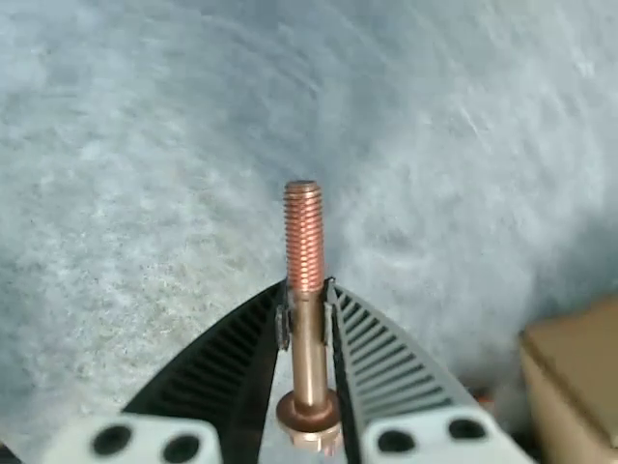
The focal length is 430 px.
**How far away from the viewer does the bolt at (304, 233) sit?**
Around 4.8 inches.

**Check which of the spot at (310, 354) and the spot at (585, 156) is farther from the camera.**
I'd go with the spot at (585, 156).

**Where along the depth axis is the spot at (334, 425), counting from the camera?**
It's 5.3 inches away.

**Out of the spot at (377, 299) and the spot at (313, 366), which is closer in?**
Should be the spot at (313, 366).

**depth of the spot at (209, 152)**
5.5 inches, roughly.

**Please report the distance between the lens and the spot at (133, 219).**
I'd say 5.7 inches.

